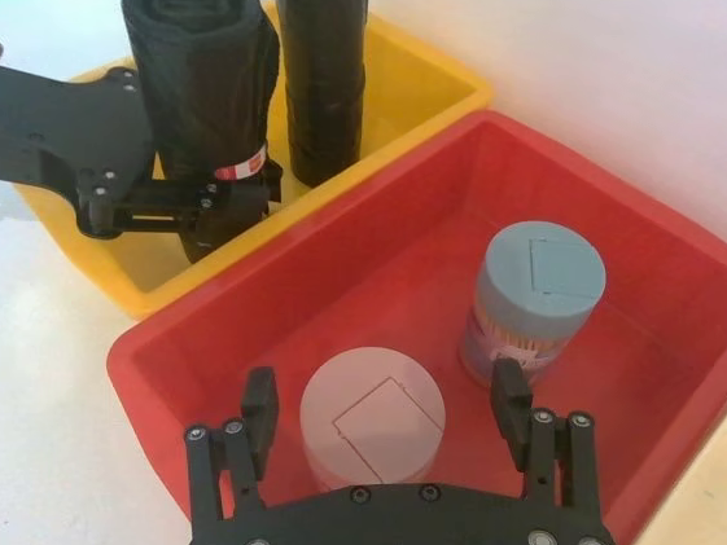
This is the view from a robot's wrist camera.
distance the spot at (404, 4) to the spot at (646, 5) (centimeters): 17.4
closer: the spot at (44, 62) or the spot at (627, 55): spot at (627, 55)
the spot at (646, 5) depth (centimeters): 25.0
depth reading for the spot at (105, 471) (centimeters): 24.0
estimated depth of the spot at (404, 4) (centimeters): 37.1
